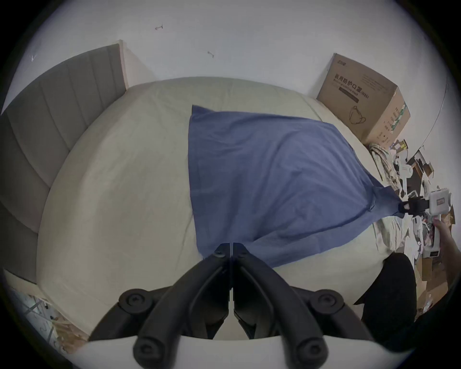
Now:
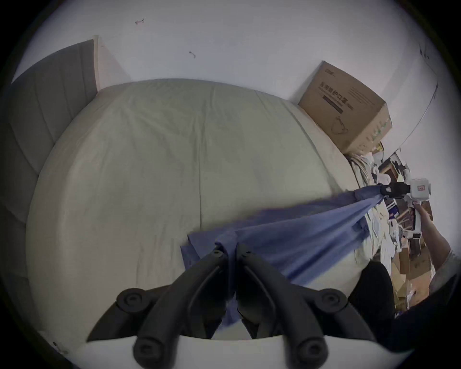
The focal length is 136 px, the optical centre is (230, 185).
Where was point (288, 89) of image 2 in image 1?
[306, 84]
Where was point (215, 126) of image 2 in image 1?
[231, 110]
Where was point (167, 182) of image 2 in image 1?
[186, 147]
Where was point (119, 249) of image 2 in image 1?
[134, 195]
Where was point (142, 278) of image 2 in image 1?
[148, 220]
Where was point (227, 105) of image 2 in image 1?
[244, 96]
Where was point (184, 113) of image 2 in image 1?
[204, 101]
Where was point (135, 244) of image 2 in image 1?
[149, 191]
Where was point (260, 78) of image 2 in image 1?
[277, 74]
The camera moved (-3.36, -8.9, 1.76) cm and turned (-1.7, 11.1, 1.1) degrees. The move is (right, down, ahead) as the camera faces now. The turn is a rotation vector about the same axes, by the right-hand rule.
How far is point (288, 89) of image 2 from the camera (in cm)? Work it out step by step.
Match in image 1: (306, 84)
Lens distortion: too large to triangulate
Estimated depth ≈ 84.0 cm
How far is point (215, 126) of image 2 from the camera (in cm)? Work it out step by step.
Match in image 1: (231, 110)
Lens distortion: too large to triangulate
Estimated depth ≈ 39.5 cm
